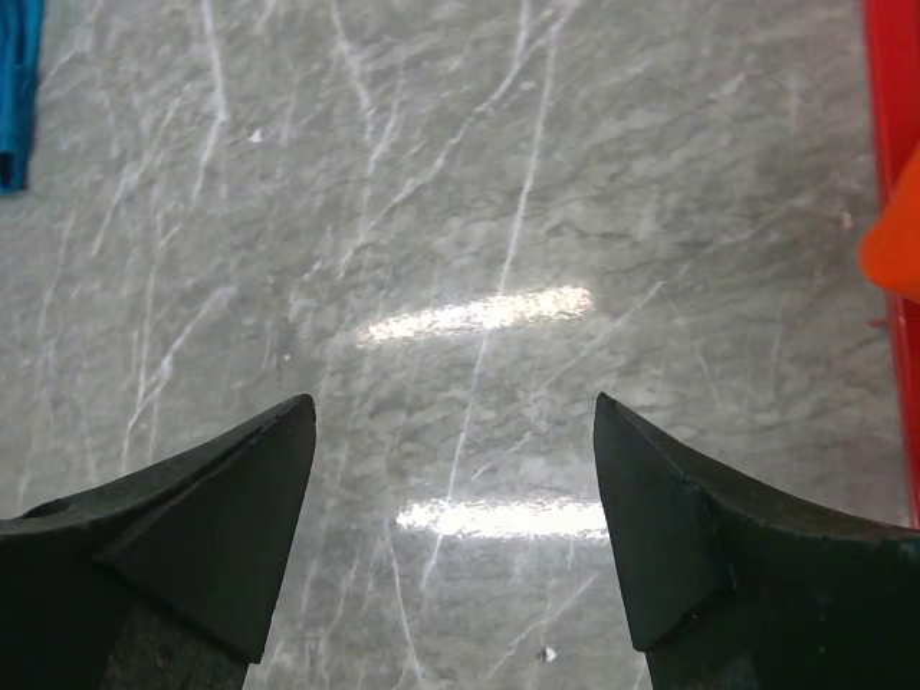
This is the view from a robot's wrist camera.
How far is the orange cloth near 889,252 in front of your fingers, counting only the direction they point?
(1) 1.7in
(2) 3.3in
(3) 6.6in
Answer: 1
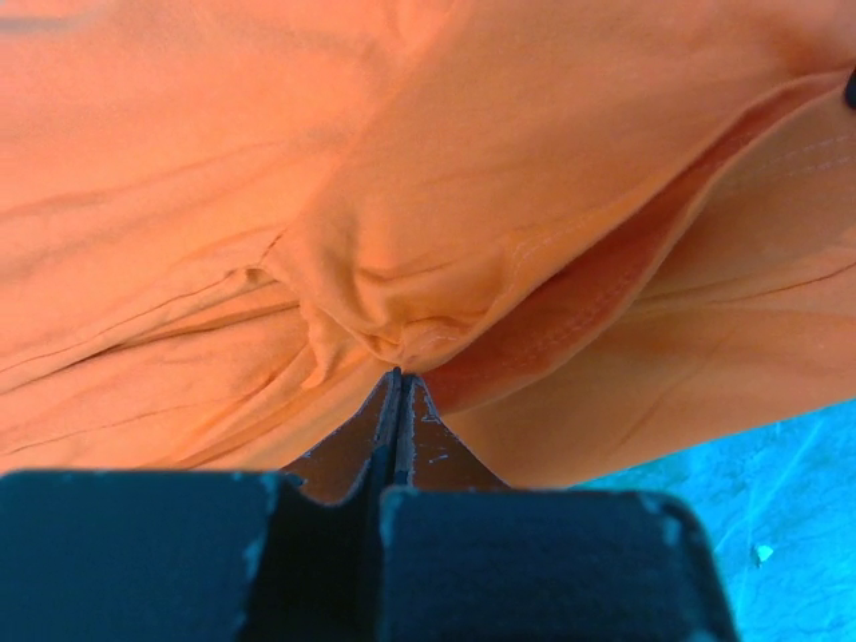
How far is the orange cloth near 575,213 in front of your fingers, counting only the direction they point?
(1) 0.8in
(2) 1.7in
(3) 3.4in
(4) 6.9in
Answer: 2
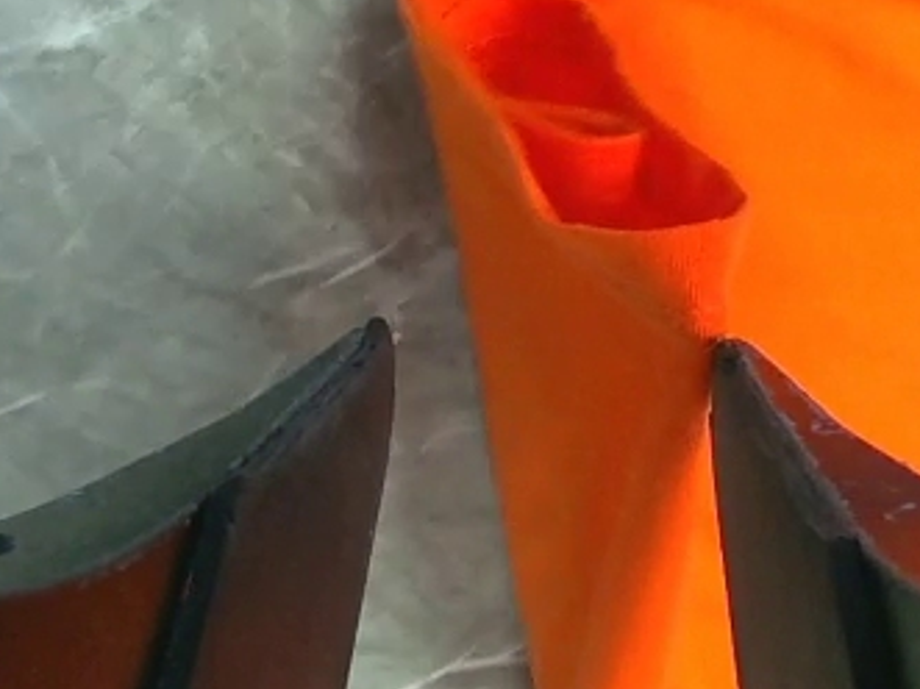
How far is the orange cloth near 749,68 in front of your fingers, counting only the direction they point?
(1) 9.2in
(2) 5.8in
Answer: 2
